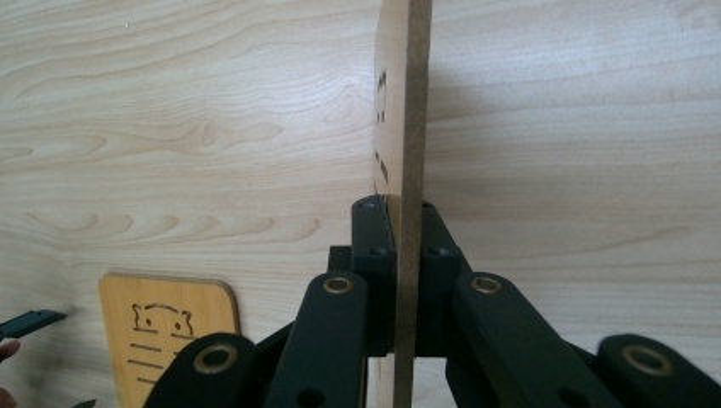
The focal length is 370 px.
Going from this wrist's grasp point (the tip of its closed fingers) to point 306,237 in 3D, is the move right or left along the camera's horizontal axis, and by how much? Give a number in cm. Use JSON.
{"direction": "left", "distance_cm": 4.2}

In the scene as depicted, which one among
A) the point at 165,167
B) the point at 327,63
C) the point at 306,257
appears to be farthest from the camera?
the point at 165,167

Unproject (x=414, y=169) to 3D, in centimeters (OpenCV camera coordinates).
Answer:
(1.0, -0.6, 6.8)

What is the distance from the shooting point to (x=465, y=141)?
0.616 ft

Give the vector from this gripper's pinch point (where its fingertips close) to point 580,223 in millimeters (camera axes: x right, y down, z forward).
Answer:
(95, 3, 61)

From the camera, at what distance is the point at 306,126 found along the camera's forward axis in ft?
0.722

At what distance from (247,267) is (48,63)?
245 mm

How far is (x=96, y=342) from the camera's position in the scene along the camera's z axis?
0.331 meters

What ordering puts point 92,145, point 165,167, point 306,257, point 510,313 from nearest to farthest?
1. point 510,313
2. point 306,257
3. point 165,167
4. point 92,145

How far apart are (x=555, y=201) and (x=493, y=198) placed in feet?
0.091

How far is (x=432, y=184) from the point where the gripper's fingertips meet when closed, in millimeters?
91

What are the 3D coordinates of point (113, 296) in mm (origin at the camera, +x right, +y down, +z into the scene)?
(-202, 76, 300)

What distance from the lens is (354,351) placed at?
0.180 feet

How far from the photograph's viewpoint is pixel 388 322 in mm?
79

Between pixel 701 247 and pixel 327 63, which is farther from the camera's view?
pixel 327 63

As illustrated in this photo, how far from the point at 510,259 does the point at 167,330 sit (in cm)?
25.2

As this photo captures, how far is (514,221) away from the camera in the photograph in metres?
0.185

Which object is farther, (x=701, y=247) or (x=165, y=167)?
(x=165, y=167)

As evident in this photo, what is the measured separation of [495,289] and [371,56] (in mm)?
161

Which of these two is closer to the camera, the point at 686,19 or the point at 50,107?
the point at 686,19

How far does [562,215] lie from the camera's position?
0.176 metres

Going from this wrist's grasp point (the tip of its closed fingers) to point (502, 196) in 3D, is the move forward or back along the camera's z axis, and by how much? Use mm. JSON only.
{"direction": "forward", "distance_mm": 72}

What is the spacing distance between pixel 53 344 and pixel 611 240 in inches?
18.55

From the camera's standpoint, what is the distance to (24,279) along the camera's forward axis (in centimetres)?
36.1

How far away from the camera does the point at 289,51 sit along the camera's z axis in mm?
218

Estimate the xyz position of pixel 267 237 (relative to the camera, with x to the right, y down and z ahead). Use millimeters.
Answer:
(-60, 22, 242)

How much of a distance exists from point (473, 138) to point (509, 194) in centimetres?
3.3
